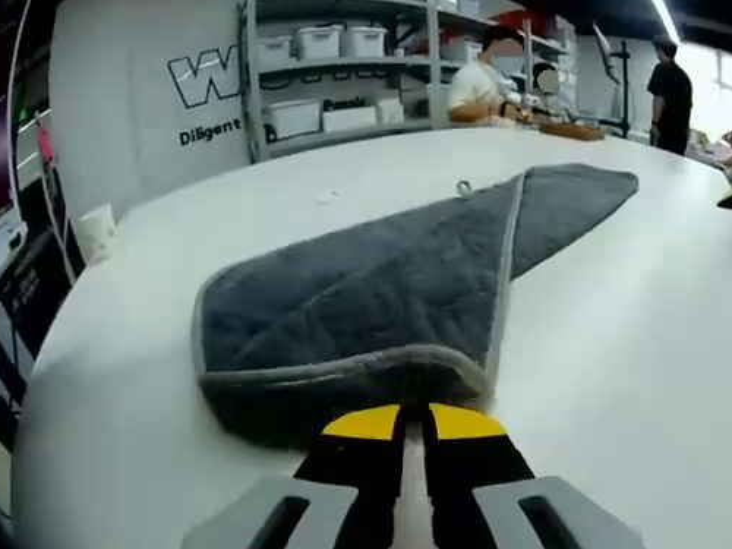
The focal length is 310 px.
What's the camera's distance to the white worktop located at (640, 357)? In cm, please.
13.3
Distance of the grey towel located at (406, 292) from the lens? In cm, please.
20.3
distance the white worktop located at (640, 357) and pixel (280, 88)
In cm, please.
282.3
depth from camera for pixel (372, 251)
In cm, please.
28.1
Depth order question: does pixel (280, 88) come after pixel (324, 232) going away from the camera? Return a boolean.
True
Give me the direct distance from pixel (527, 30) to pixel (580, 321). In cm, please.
395.9
